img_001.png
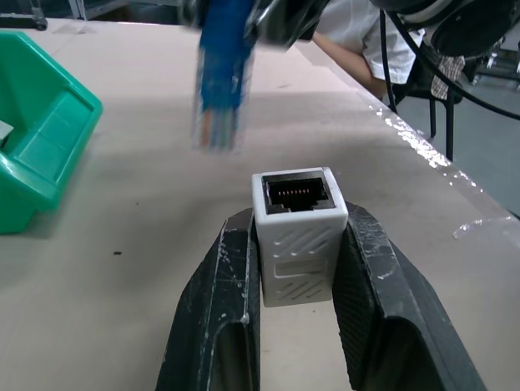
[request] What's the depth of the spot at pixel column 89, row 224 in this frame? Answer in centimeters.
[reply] 17.9
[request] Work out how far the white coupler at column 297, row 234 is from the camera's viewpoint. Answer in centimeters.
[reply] 7.7
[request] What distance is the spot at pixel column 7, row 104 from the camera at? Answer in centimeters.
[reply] 22.7
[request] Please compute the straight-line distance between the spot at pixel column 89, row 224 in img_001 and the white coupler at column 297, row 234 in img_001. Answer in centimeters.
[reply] 14.5
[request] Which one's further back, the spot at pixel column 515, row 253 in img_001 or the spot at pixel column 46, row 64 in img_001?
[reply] spot at pixel column 46, row 64 in img_001
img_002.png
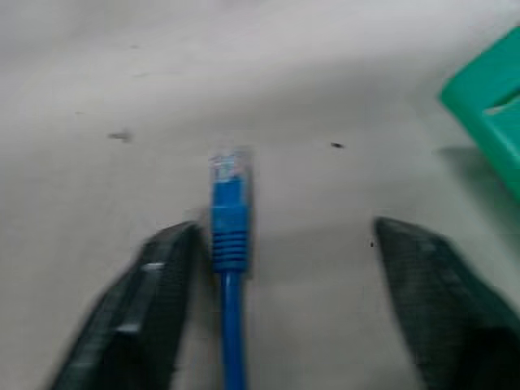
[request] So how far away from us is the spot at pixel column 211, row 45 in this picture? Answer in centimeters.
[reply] 15.2
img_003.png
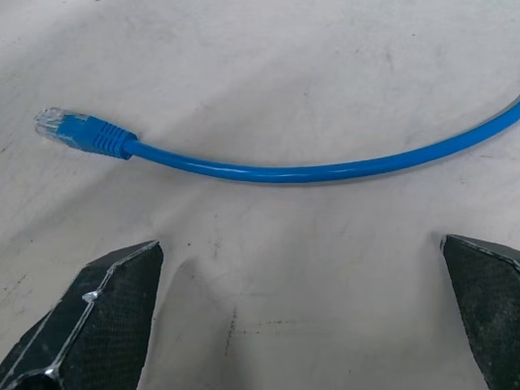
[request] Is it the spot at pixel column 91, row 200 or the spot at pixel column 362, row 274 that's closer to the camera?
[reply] spot at pixel column 362, row 274
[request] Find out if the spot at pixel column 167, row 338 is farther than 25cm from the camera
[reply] No
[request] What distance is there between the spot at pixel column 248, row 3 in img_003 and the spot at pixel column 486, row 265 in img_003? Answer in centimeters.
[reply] 16.5
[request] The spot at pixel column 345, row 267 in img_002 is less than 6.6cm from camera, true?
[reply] No
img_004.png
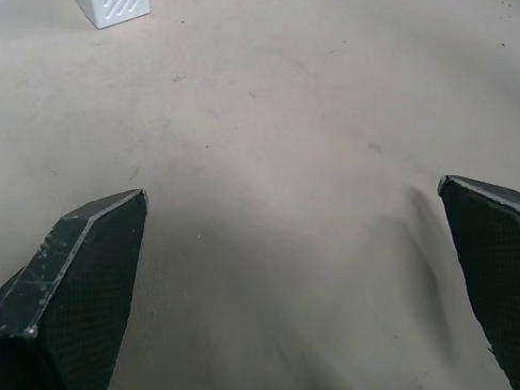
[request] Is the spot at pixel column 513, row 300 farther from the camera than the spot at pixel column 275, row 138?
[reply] No
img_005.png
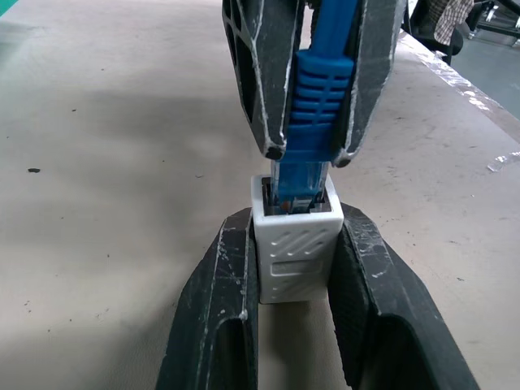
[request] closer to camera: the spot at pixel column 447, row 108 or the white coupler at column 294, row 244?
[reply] white coupler at column 294, row 244
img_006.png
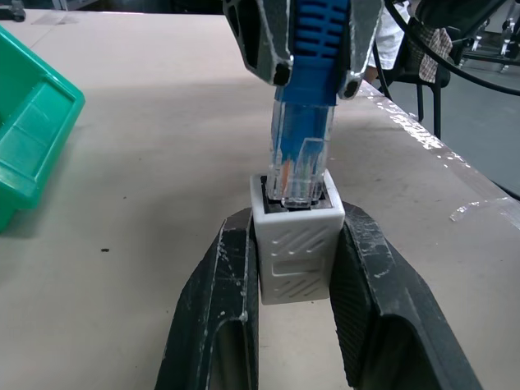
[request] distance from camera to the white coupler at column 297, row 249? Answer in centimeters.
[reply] 7.9
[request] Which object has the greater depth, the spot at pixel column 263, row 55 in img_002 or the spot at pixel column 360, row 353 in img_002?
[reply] spot at pixel column 263, row 55 in img_002
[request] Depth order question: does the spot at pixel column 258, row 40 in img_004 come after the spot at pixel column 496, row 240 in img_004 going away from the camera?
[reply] Yes
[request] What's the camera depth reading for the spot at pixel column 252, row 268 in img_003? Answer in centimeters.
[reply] 11.0
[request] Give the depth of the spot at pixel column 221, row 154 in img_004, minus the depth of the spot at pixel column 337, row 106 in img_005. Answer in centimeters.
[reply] 5.8
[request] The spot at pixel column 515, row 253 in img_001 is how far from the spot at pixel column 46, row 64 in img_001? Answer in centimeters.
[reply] 31.6
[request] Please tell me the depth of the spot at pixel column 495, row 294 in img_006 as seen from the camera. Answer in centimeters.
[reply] 14.4
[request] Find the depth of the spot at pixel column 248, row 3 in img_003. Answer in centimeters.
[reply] 19.3
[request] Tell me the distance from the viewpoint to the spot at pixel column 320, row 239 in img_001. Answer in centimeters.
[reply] 7.8
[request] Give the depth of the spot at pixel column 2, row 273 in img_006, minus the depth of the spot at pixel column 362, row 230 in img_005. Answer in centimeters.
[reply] 6.3
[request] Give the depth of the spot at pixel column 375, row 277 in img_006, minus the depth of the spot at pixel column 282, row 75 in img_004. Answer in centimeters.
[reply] -7.5
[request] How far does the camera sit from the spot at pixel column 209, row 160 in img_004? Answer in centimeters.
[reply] 11.8
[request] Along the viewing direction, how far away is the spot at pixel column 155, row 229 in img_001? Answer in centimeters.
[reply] 18.0
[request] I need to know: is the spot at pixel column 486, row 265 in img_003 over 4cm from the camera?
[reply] Yes
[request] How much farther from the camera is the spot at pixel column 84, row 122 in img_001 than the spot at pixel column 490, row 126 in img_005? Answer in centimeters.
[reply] 5.0
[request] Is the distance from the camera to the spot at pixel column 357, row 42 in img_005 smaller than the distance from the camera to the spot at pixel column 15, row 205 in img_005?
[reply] Yes
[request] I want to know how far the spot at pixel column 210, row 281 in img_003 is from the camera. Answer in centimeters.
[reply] 10.9
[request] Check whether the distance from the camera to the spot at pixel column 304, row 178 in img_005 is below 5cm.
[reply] No
